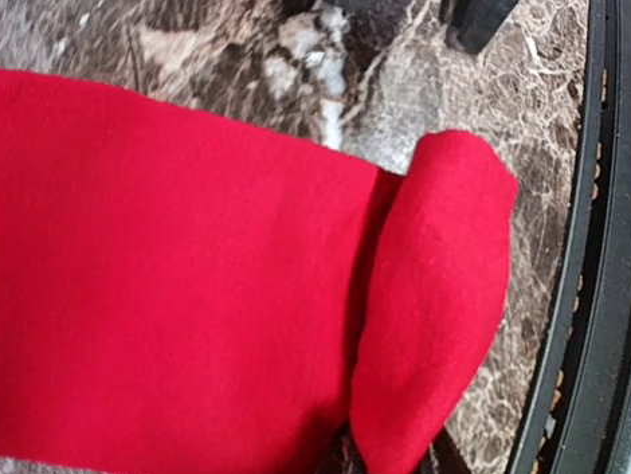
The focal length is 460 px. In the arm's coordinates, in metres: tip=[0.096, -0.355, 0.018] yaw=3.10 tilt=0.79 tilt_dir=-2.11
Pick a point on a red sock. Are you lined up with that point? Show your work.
Red sock: pixel (184, 275)
Where the gripper would land if lowered vertically: (372, 425)
Gap right in the picture: about -0.043 m
Gap up in the picture: about 0.033 m
Picture right, in the arm's axes = (cos(yaw), sin(yaw)) = (cos(3.10), sin(3.10)) = (-0.999, 0.042)
Picture up, in the arm's axes = (-sin(yaw), cos(yaw)) = (-0.042, -0.999)
Move = gap right * picture right + gap up * picture up = -0.043 * (-0.999, 0.042) + 0.033 * (-0.042, -0.999) = (0.042, -0.035) m
Target = tip + move = (0.096, -0.355) + (0.042, -0.035) = (0.138, -0.390) m
Distance to move = sqrt(0.042^2 + (-0.035)^2) = 0.055 m
Lined up (within 0.02 m)? 0.055 >= 0.02, so no
